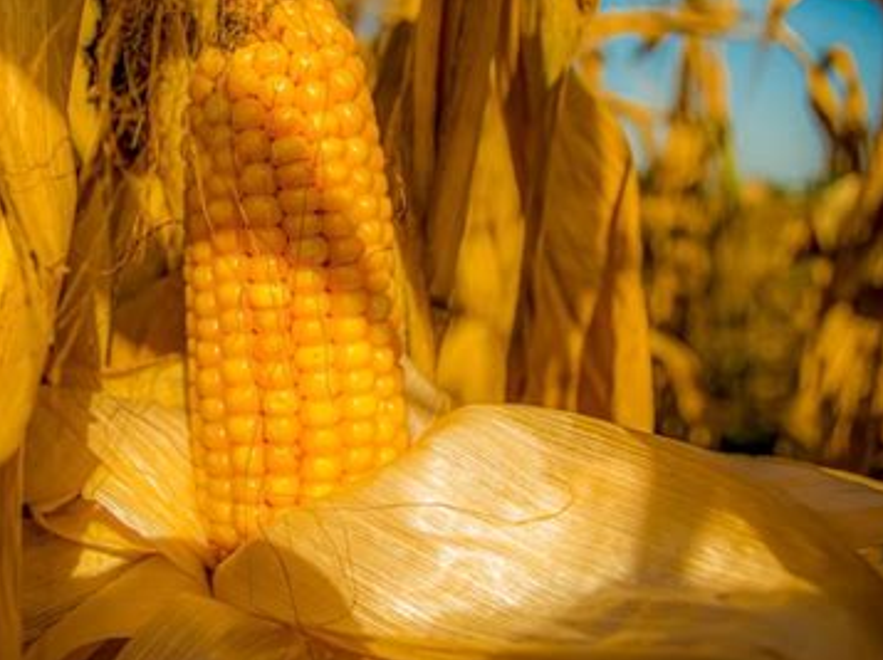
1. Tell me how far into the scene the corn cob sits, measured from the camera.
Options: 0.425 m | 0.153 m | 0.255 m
0.425 m
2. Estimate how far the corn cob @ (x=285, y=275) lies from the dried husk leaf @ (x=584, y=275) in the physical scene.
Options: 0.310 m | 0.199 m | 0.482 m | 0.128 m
0.199 m
